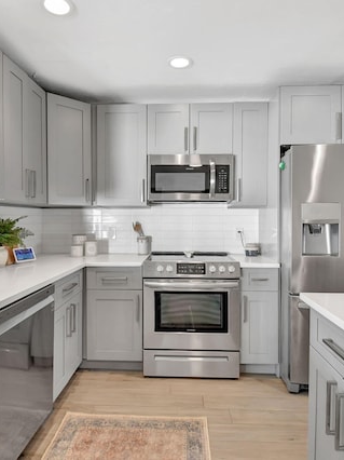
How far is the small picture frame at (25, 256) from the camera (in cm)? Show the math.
Opposite edges: (13, 255), (35, 255)
Actual size: about 18.3 cm
Size in pixels = 35 - 13 = 22 px
Focal length: about 360 px
Distance from the camera = focal length * actual size / size in pixels = 360 * 18.3 / 22 = 299.5 cm
